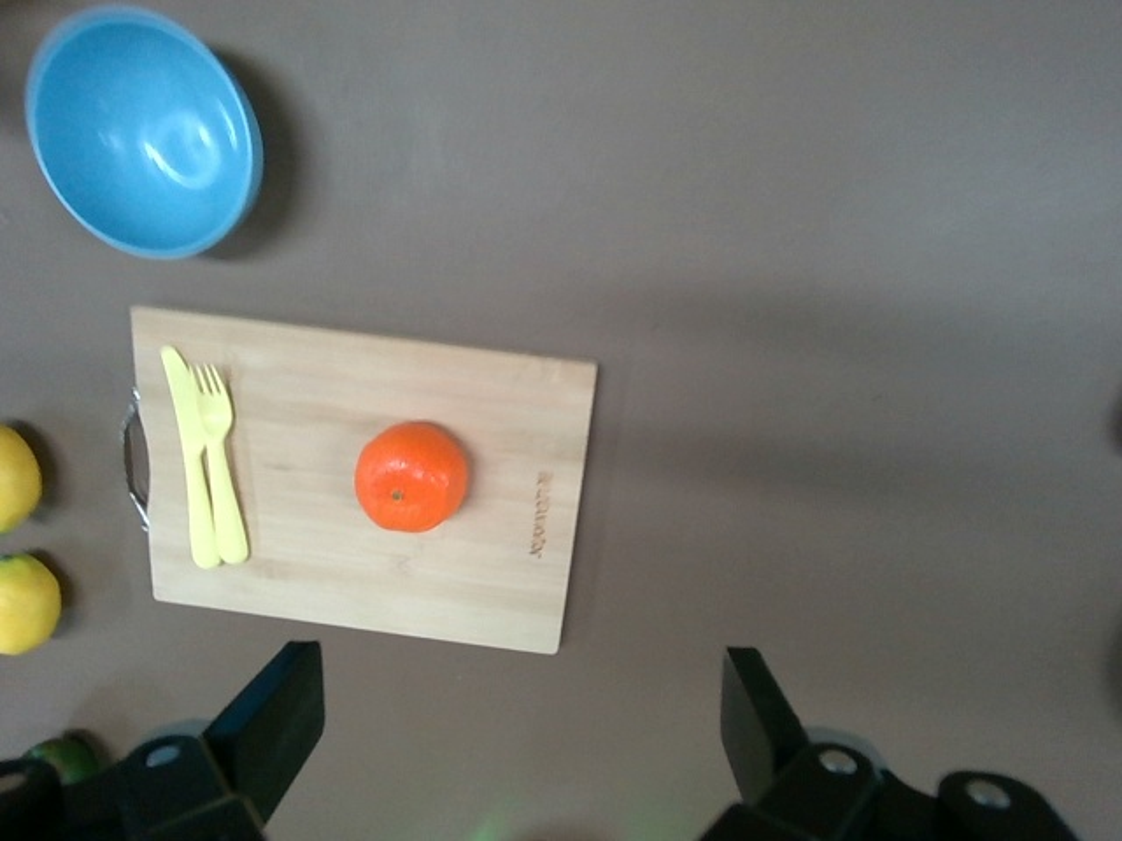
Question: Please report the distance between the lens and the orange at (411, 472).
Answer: about 44 cm

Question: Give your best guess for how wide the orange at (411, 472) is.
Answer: about 8 cm

